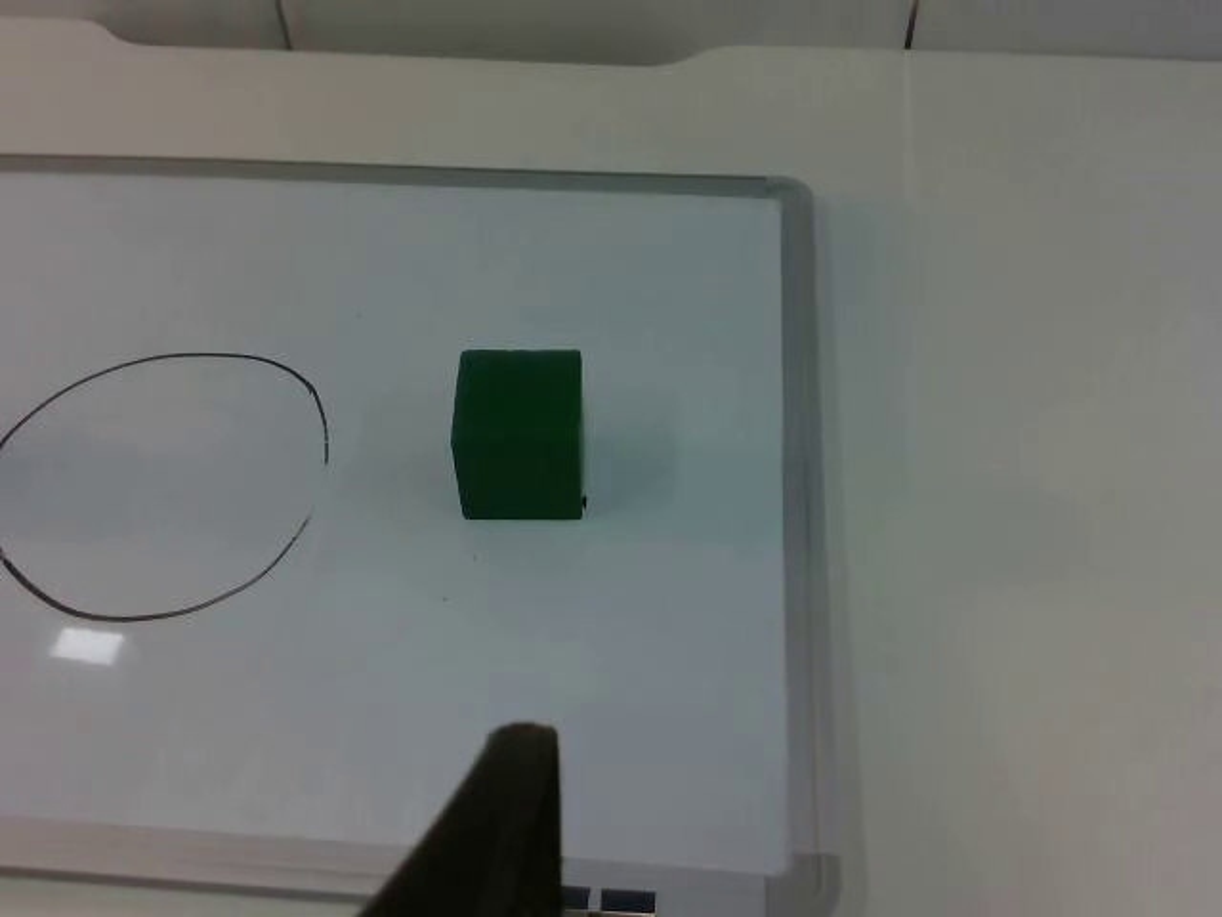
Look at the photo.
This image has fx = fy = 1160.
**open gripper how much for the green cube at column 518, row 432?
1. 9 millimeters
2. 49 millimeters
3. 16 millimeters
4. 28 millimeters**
2

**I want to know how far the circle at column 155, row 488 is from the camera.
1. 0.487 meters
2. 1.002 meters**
1

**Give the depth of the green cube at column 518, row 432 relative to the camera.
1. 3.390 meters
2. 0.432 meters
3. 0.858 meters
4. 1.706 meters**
2

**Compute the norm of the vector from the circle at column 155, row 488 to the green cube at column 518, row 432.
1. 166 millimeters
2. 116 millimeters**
1

